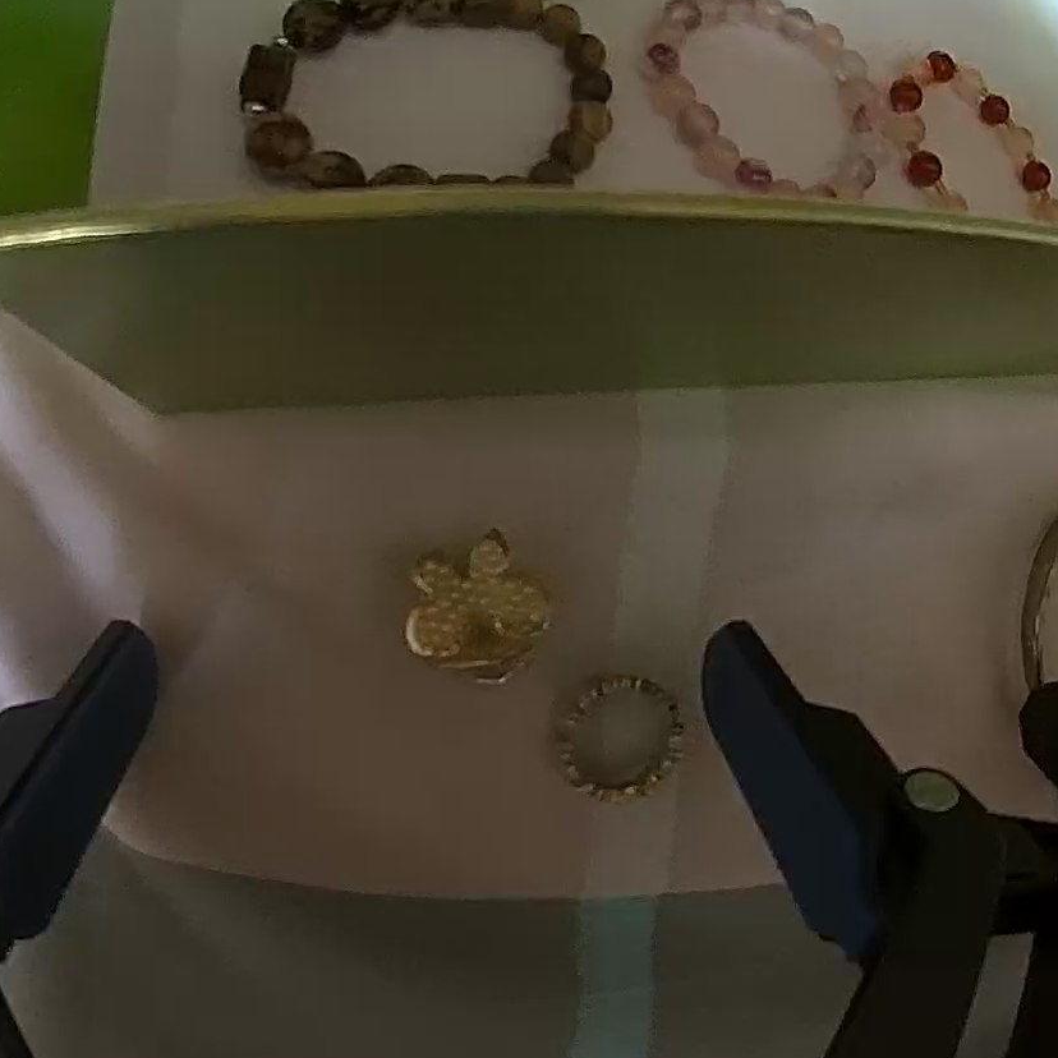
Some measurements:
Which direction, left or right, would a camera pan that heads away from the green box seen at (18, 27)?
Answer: right
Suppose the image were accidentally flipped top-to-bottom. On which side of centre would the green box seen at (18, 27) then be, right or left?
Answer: left
